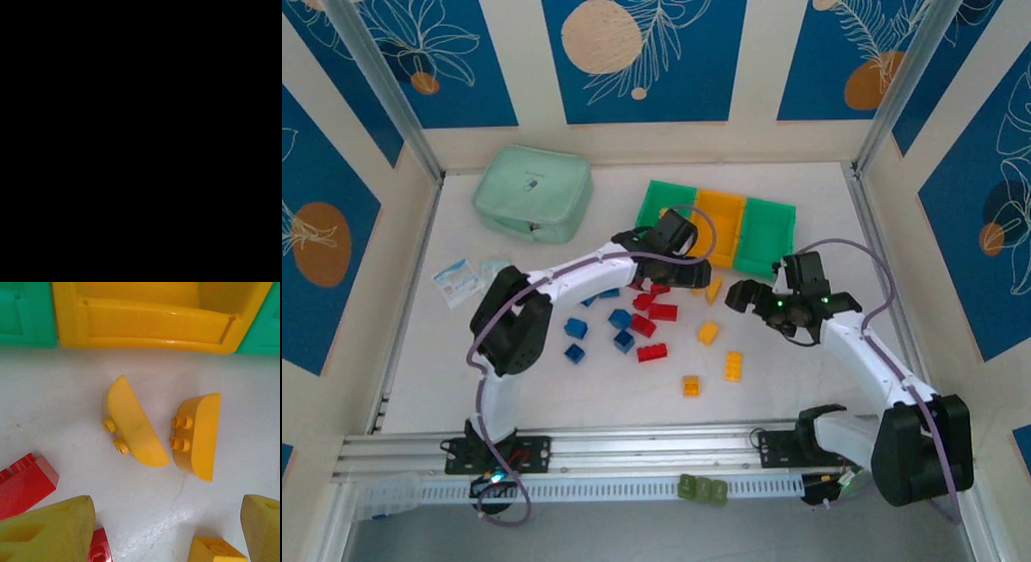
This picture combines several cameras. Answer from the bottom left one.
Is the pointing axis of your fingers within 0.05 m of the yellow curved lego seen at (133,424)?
yes
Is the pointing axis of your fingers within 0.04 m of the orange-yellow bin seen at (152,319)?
no
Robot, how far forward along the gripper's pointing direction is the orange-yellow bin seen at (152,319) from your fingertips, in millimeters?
76 mm forward.
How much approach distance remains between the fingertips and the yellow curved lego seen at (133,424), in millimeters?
About 57 mm.
